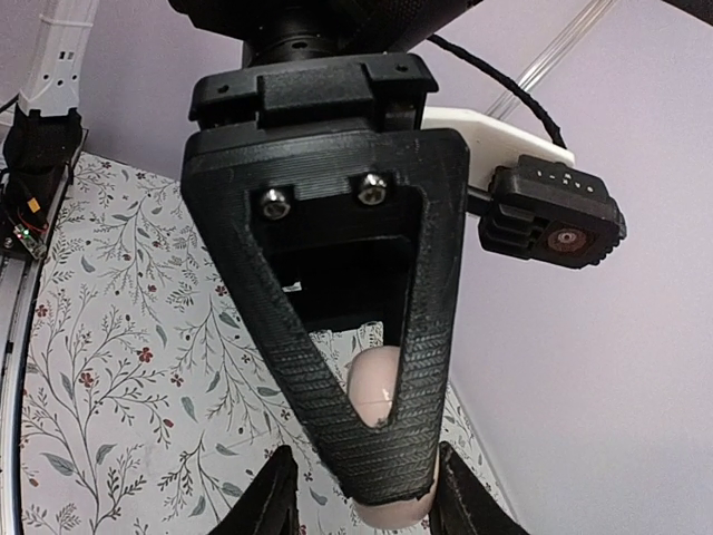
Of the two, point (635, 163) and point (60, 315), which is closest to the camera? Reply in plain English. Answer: That's point (60, 315).
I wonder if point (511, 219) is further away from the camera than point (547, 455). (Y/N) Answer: N.
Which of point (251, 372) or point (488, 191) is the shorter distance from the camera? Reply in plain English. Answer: It's point (488, 191).
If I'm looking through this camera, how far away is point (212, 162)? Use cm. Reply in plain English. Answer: The camera is 7.2 cm from point (212, 162).
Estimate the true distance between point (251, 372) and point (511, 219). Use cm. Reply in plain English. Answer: That's roughly 40.8 cm.
